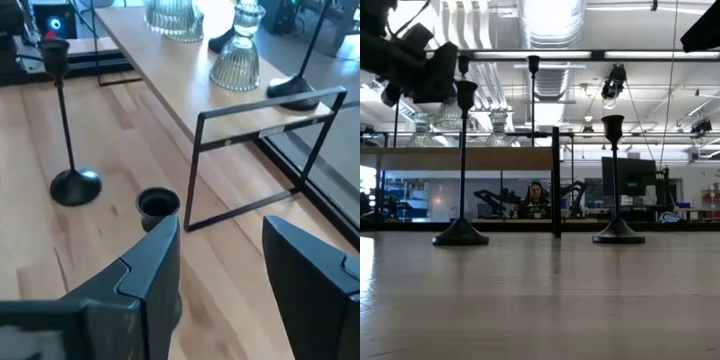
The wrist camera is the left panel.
Does the short black holder at (157,204) lie on the left-hand or right-hand side of the gripper?
Answer: Left.
How far ahead of the fingertips, along the approach axis, is the short black holder at (157,204)?
Answer: Approximately 132 millimetres.
